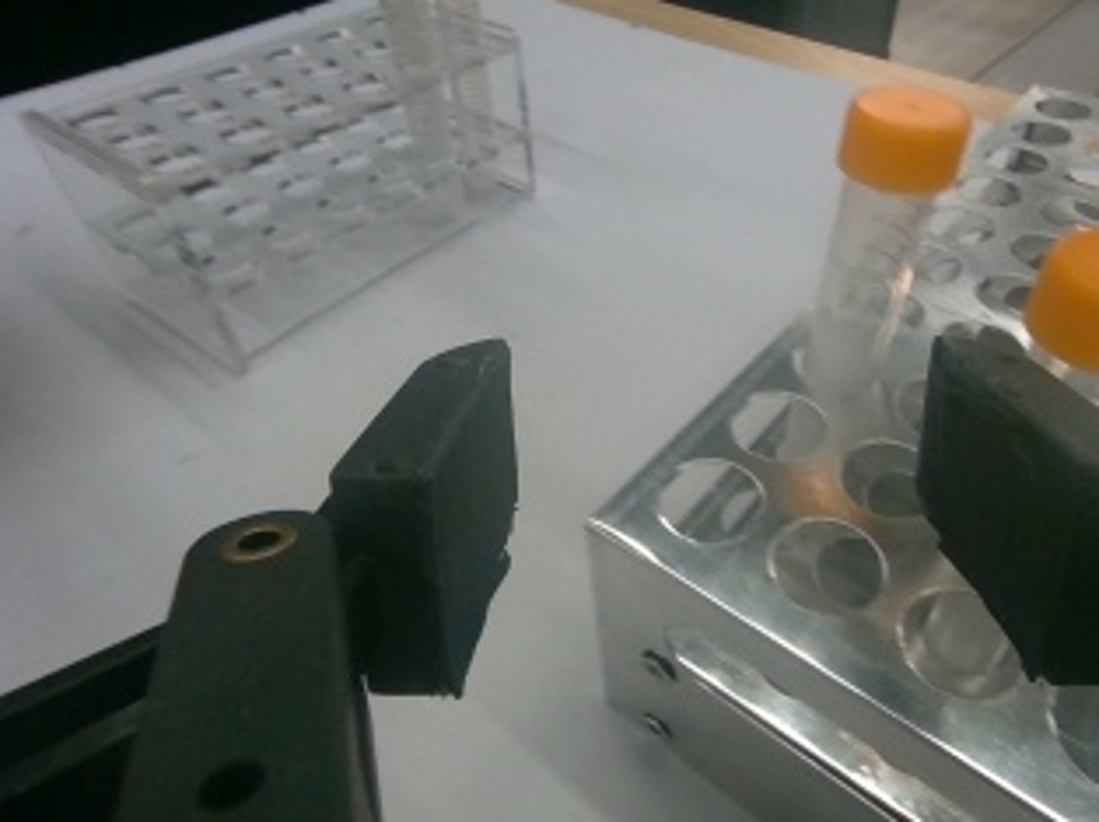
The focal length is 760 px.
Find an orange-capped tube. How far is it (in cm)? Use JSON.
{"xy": [904, 134], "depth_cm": 12.2}
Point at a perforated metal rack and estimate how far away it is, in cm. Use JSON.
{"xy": [806, 648], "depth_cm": 11.9}
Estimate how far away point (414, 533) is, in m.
0.072
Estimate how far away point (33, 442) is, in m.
0.244
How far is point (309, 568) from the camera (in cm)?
6.6
